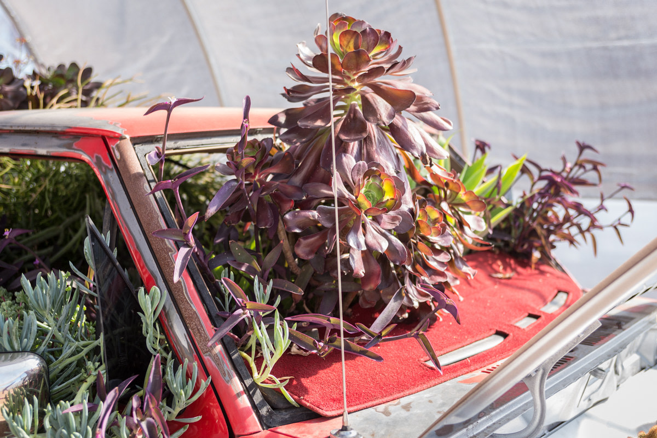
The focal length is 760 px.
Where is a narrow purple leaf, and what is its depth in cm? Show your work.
Pixel: (322, 321)
Endpoints: (286, 318), (358, 329)
Size in pixels = sqrt((358 - 286)^2 + (329 - 318)^2) = 73 px
Physical size: about 18.8 cm
Depth = focal length * physical size / size in pixels = 760 * 18.8 / 73 = 195.7 cm
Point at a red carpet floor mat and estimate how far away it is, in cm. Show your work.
Pixel: (407, 357)
Endpoints: (299, 402), (570, 278)
Size in pixels = sqrt((570 - 299)^2 + (402 - 278)^2) = 298 px
Physical size: about 87.4 cm
Depth = focal length * physical size / size in pixels = 760 * 87.4 / 298 = 222.9 cm
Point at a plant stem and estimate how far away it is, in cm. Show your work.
Pixel: (288, 249)
Endpoints: (278, 220), (296, 274)
Size in pixels = sqrt((296 - 278)^2 + (274 - 220)^2) = 57 px
Physical size: about 16.0 cm
Depth = focal length * physical size / size in pixels = 760 * 16.0 / 57 = 213.3 cm
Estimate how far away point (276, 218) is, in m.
2.100
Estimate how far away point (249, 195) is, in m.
2.070
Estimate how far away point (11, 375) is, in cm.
169.8
